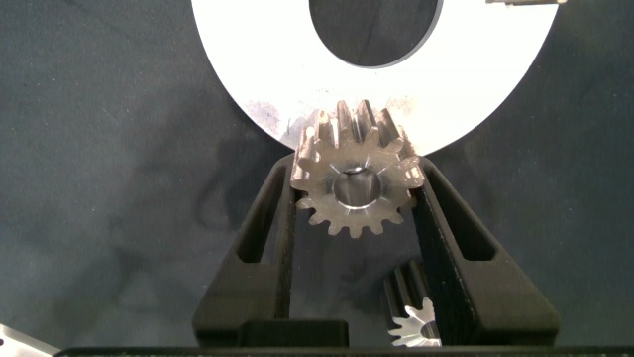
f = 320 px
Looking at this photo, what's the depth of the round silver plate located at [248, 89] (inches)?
About 5.2 in.
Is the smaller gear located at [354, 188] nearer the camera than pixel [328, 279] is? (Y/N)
Y
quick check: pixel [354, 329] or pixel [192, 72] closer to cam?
Going with pixel [192, 72].
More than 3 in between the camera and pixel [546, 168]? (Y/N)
Y
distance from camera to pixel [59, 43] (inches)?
Pixel [59, 43] sits about 5.2 in away.
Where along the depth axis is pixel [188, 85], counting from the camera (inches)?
5.4 in.
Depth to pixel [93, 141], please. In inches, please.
About 5.9 in from the camera.
